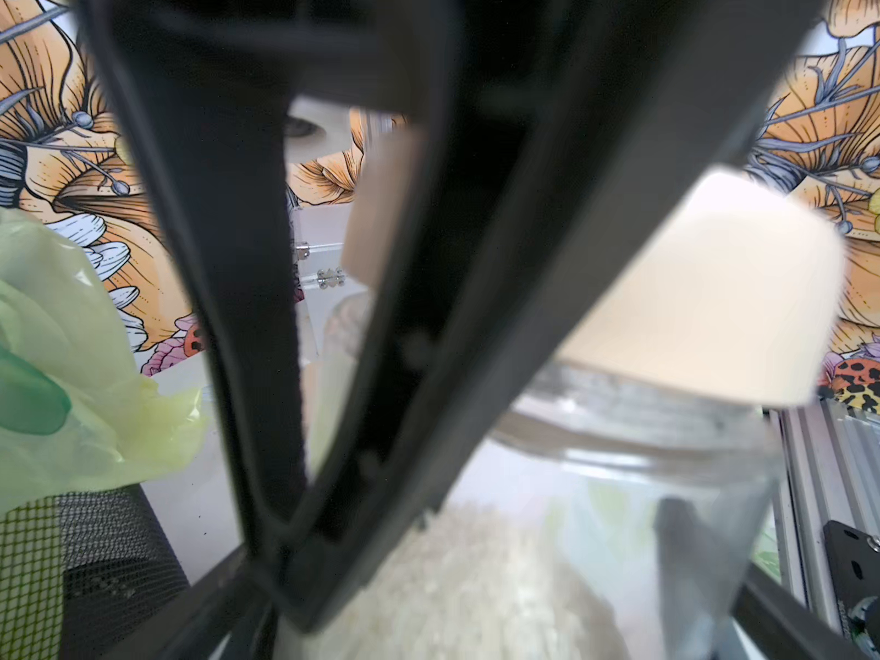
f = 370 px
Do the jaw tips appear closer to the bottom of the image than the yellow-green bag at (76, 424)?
yes
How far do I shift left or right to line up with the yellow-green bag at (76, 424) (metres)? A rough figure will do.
left: 0.14 m
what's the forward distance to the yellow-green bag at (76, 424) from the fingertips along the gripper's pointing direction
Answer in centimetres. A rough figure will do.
4 cm
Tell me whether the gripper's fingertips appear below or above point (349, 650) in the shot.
above
